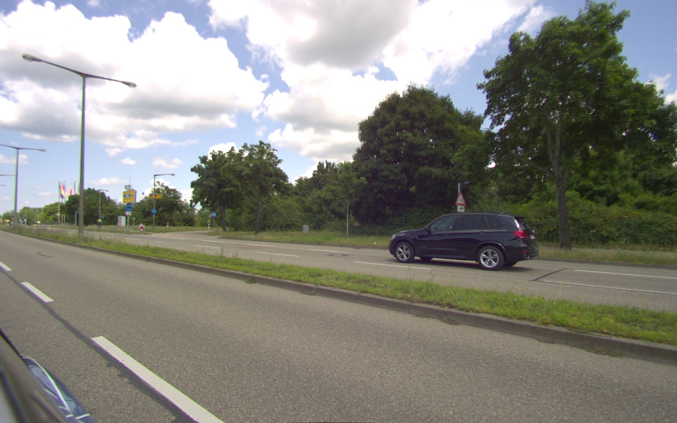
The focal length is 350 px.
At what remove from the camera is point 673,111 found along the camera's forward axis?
1376cm

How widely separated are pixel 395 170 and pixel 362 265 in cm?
1633

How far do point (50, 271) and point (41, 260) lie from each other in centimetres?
402

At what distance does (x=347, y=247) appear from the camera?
2181cm

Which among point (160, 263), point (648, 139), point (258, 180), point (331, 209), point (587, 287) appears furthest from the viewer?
point (331, 209)

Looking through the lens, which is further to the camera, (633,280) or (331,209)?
(331,209)

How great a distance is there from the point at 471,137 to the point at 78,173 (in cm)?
2317

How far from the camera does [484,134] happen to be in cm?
1998

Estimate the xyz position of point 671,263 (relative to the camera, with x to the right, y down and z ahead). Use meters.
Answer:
(11.85, 1.83, 12.32)

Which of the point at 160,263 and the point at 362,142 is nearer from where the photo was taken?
the point at 160,263

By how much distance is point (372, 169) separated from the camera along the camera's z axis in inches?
1079

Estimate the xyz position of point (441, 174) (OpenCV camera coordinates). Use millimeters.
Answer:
(7654, -2461, 24773)

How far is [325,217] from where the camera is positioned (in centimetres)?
3681

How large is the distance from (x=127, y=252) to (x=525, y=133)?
65.7 feet

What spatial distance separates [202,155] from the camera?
48.7 m

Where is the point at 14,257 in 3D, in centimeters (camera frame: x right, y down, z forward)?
(-1264, 182, 1393)

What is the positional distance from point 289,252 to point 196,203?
205 ft

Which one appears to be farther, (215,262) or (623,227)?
(623,227)

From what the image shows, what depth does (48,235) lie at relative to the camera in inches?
1010

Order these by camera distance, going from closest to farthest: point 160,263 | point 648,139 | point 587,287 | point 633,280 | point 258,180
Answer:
point 587,287 → point 633,280 → point 160,263 → point 648,139 → point 258,180

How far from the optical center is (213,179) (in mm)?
54278

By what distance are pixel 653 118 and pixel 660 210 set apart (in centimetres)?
1015

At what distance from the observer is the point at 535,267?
31.8ft
